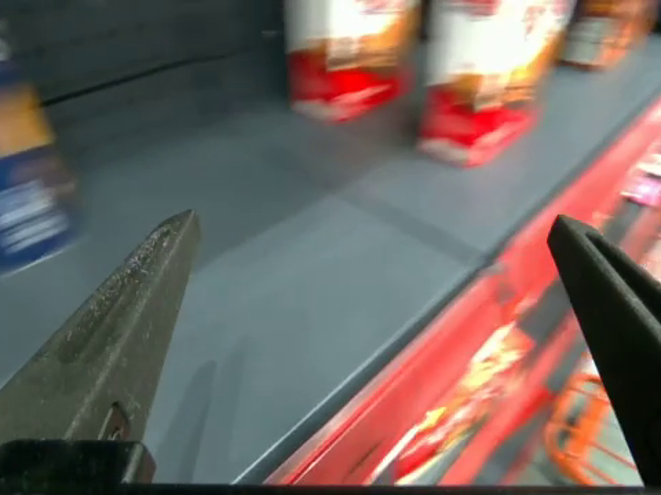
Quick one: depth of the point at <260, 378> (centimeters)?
About 20.9 cm.
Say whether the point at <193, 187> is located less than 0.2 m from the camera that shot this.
No
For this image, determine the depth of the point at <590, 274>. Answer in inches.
Roughly 4.1 in from the viewpoint.
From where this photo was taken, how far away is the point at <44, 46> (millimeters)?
About 305 mm.
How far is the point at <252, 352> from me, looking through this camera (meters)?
It's roughly 0.220 m from the lens.
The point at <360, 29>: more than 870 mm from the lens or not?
No
